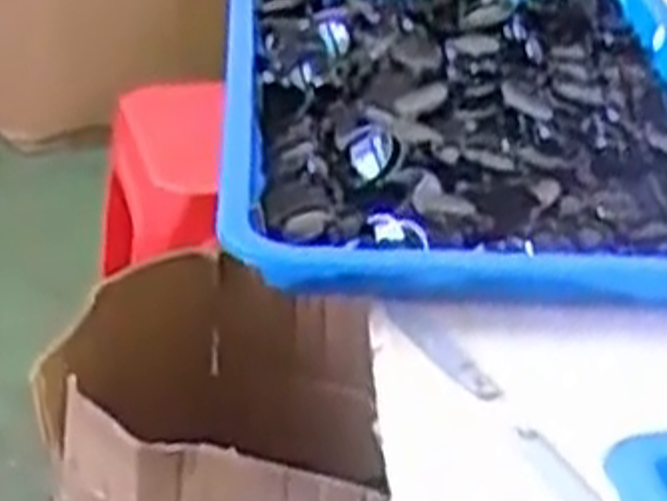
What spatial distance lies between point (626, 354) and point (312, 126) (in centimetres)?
25.1

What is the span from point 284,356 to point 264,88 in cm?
56.1

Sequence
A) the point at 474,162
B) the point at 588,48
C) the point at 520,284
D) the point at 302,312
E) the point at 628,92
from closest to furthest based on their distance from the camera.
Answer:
the point at 520,284, the point at 474,162, the point at 628,92, the point at 588,48, the point at 302,312

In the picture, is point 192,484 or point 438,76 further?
point 192,484

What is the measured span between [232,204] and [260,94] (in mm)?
203

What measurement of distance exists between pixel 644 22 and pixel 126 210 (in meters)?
0.765

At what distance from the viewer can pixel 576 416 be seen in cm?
73.3

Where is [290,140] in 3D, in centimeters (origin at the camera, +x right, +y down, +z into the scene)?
(-2.6, -6.8, 88.0)

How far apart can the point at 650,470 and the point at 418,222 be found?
0.323m

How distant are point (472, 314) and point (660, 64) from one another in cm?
32.9

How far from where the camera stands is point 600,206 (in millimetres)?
833

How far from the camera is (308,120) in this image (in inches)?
34.77

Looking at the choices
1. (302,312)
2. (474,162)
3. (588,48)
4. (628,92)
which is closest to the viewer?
(474,162)

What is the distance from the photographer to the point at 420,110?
925 millimetres

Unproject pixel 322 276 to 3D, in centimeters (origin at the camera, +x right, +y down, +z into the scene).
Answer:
(-0.6, 1.4, 75.1)

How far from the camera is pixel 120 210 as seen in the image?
1662 mm

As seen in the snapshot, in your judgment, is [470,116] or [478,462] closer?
[478,462]

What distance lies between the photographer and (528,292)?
75.6 centimetres

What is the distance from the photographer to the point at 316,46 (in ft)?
3.224

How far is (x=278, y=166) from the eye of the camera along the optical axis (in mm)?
843

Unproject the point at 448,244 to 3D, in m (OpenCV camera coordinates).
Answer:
(0.060, -0.003, 0.743)

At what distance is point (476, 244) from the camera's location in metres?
0.751

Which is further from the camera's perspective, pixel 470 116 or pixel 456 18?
pixel 456 18
